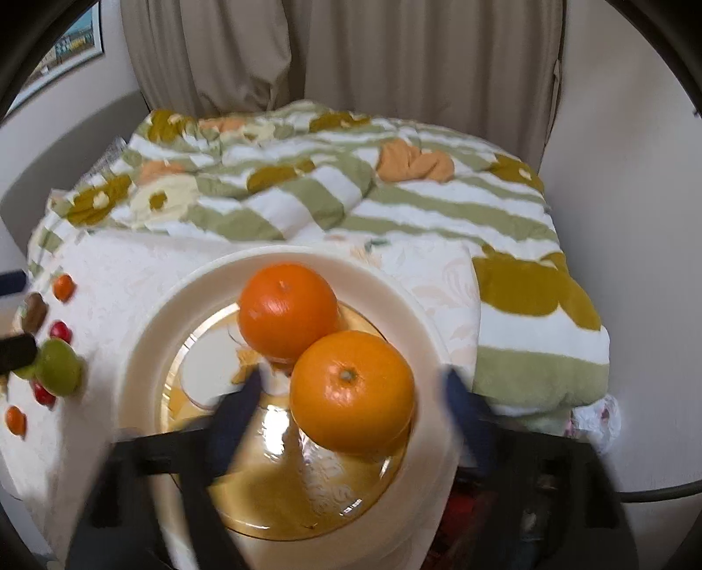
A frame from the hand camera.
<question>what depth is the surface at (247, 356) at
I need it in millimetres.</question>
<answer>162</answer>
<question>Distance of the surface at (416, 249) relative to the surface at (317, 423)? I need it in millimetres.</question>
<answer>156</answer>
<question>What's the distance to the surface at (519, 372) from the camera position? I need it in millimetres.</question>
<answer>277</answer>
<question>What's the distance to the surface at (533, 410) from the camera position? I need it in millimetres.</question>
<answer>279</answer>
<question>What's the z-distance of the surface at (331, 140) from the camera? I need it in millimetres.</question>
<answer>762</answer>
